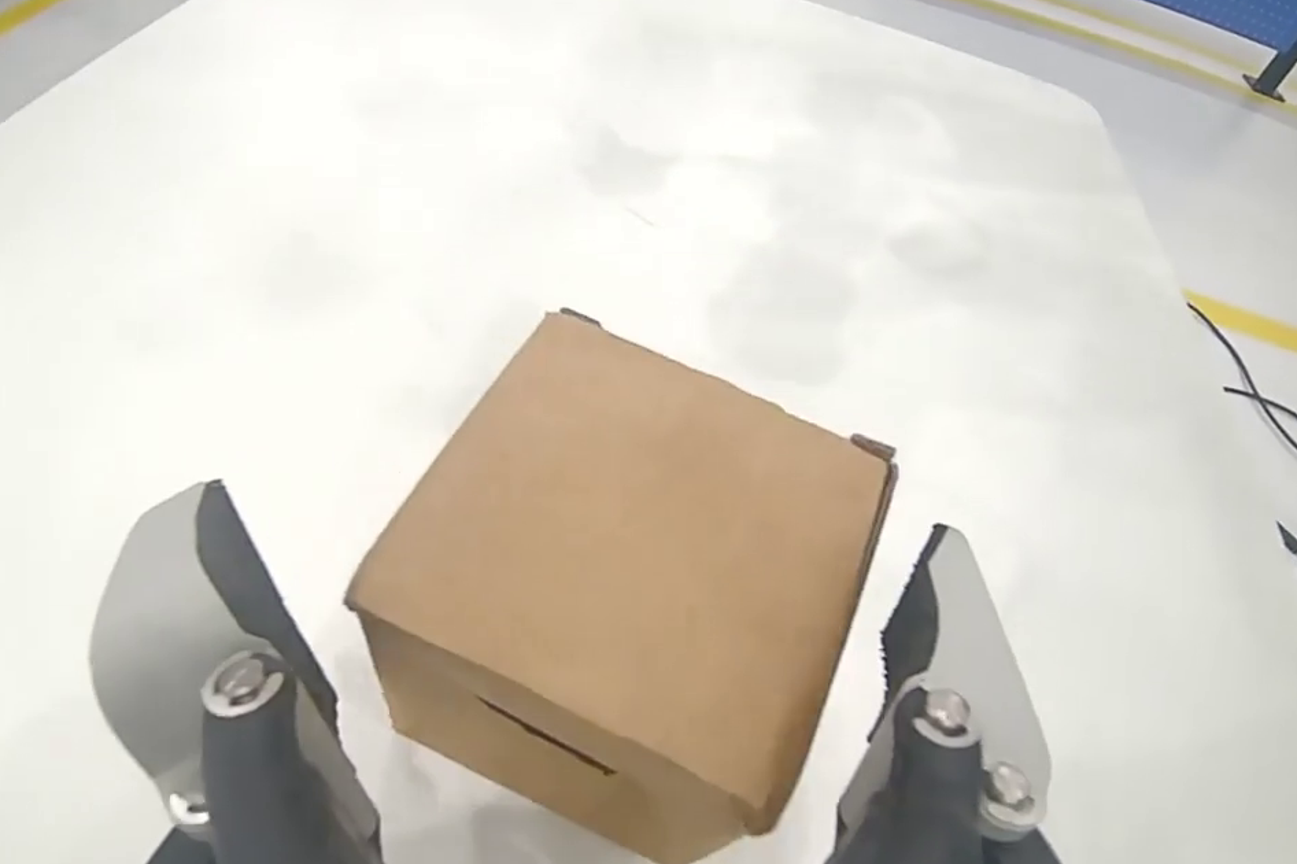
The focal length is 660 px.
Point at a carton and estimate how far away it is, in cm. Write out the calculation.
Position in the image: (631, 564)
Opposite edges: (407, 498), (831, 682)
Apparent span = √((831 − 407)² + (682 − 498)²) = 462 px
True span ≈ 7.5 cm
Depth = focal length × true span / apparent span = 660 × 7.5 / 462 = 10.7 cm
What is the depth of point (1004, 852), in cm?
7.6
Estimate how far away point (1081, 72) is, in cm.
204.5
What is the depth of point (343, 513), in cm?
20.2
